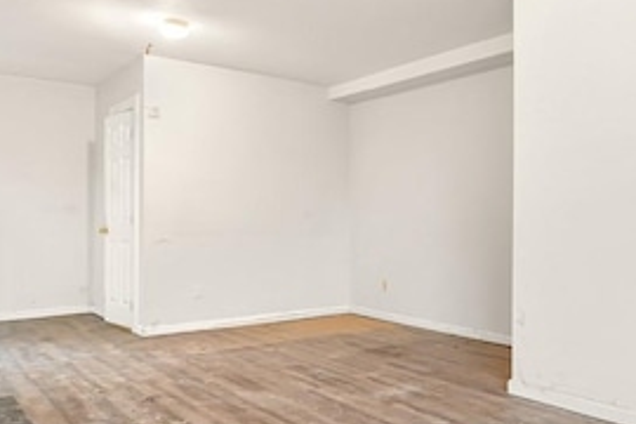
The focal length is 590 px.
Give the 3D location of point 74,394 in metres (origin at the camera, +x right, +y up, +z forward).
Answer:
(-1.41, -1.13, 4.13)

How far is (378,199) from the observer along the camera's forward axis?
6.67 m

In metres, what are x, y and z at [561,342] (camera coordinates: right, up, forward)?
(1.41, -0.76, 3.17)

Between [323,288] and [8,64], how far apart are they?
3764 millimetres

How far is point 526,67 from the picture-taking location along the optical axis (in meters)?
3.43

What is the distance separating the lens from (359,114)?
22.9 ft

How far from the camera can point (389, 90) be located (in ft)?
20.6

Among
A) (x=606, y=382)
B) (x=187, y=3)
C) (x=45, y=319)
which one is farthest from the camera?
(x=45, y=319)

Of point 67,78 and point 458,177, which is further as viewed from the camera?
point 67,78

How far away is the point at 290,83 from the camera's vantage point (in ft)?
22.2

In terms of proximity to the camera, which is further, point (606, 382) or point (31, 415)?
point (31, 415)

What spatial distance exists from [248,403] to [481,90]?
339cm

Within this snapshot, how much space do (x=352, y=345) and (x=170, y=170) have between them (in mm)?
2401

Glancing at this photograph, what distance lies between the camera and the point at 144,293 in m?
5.97

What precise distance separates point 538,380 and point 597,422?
48 cm

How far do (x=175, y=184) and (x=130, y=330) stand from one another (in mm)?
1435

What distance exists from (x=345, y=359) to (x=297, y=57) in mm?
2849

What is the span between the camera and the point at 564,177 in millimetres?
3174

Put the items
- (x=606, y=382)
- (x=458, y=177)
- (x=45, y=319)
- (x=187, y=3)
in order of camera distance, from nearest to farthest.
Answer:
(x=606, y=382), (x=187, y=3), (x=458, y=177), (x=45, y=319)

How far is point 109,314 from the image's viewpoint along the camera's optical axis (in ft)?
22.1

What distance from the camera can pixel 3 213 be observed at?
714 cm

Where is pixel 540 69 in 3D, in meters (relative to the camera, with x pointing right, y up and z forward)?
(1.33, 0.85, 3.33)

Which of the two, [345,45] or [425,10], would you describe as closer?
[425,10]
